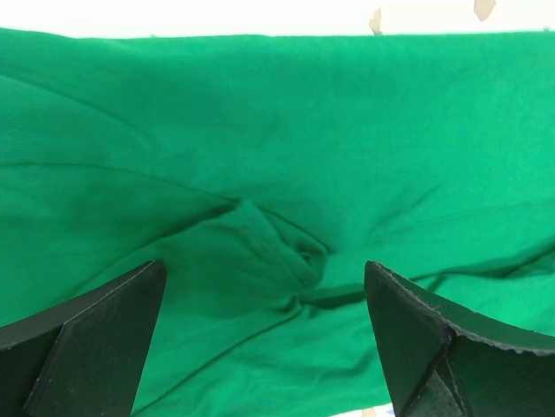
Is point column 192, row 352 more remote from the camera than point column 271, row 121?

yes

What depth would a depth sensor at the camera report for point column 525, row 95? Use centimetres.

19.1 cm

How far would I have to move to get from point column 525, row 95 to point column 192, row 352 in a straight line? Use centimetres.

23.3 cm

